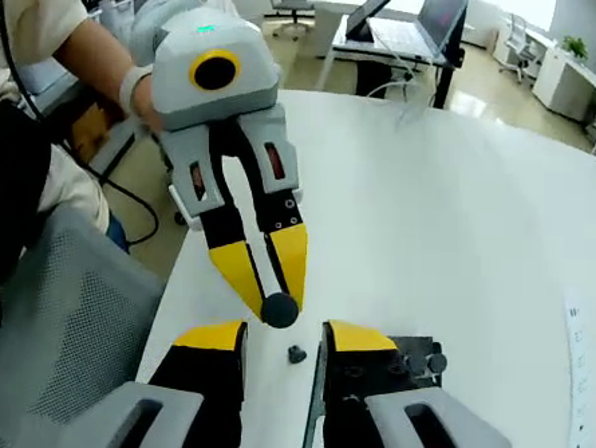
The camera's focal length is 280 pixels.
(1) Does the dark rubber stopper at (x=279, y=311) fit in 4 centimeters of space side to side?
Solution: yes
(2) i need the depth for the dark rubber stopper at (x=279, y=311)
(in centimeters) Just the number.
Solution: 13.3
